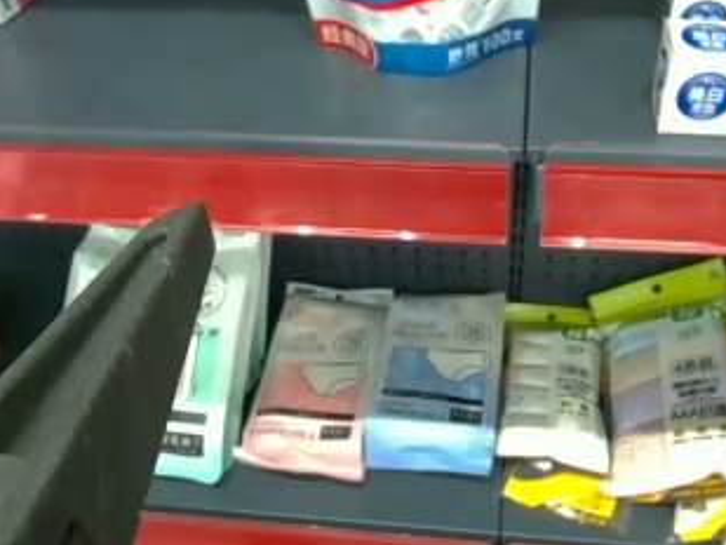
Tell me how far into the scene point 106,369 sits, measured from the camera.
[A] 0.045 m
[B] 0.097 m
Answer: B
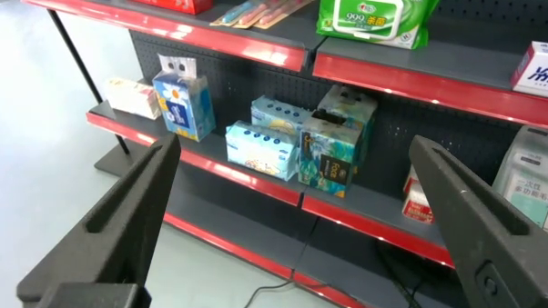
Tell me how far into the scene point 94,47 sits, measured from the camera.
[A] 2.380 m
[B] 4.392 m
Answer: A
